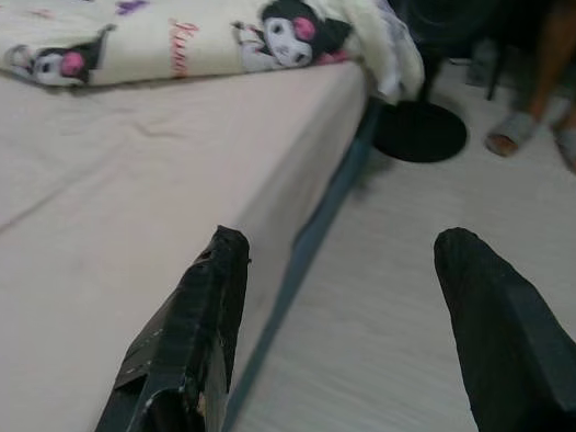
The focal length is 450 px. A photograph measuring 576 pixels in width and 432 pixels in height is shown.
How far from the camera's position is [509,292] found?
7.6 centimetres

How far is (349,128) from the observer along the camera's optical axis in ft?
2.99

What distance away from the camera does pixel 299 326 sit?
94.9 centimetres

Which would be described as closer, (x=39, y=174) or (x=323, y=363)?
(x=39, y=174)

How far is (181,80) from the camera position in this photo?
0.80m

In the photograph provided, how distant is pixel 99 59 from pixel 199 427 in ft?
2.56

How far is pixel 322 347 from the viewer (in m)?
0.92

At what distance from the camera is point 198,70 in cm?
78.2

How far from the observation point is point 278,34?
2.623 feet

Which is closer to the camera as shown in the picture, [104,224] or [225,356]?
[225,356]

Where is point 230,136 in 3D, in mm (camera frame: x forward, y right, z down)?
(698, -91, -125)

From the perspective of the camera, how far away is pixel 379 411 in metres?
0.84

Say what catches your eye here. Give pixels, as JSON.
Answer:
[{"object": "pale floor", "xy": [400, 304]}]

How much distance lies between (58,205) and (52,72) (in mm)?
279

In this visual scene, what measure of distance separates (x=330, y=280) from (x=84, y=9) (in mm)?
773

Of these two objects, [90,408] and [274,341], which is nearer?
[90,408]

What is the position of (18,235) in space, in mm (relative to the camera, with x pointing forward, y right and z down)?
(559, -340, 24)

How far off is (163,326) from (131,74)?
0.77 metres
